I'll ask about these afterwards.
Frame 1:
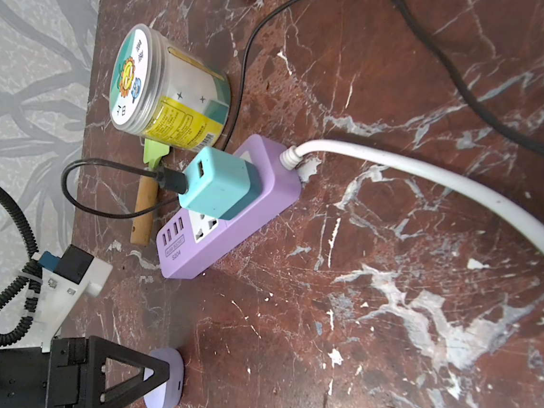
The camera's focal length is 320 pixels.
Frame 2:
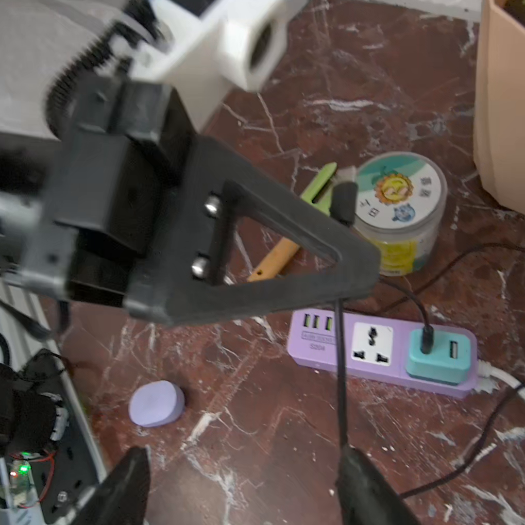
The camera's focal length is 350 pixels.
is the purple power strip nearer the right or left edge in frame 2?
right
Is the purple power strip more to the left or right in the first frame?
left
